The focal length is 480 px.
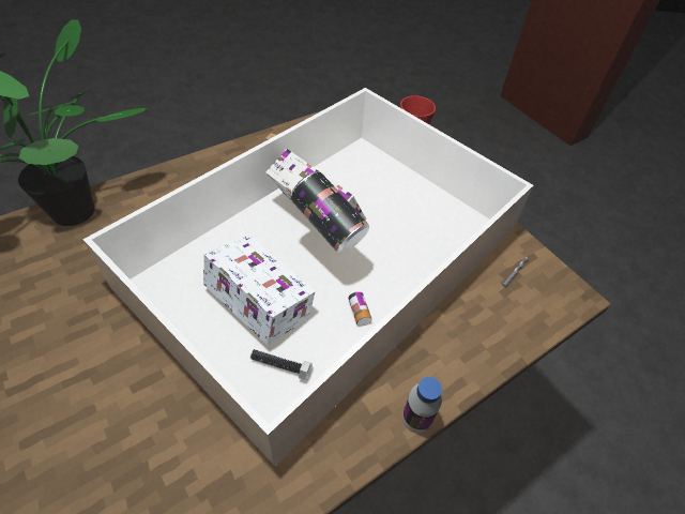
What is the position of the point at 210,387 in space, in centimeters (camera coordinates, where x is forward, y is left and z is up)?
(64.7, 17.3, -17.1)

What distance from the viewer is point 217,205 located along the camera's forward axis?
2.833ft

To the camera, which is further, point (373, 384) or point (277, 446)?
point (373, 384)

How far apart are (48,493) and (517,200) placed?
784mm

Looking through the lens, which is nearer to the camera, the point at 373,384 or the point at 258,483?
the point at 258,483

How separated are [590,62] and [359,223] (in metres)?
1.889

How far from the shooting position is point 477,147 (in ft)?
7.507

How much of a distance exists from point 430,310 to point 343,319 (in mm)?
146

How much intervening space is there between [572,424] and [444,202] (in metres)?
0.936

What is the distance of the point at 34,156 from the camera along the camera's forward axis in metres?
0.722

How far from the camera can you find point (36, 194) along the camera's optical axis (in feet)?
2.639

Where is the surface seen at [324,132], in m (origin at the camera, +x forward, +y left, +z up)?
(0.969, 0.034, 0.249)

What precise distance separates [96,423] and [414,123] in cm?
72.8

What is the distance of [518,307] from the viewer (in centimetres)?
81.0

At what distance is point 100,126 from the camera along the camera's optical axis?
2.248 m

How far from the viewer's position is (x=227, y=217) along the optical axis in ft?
2.962

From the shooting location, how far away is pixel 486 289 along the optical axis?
83.2 centimetres

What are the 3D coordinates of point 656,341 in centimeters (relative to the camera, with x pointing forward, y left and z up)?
(164.5, -110.7, -29.6)

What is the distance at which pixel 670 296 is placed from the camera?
177.2 centimetres

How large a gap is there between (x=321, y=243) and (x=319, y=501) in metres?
0.426
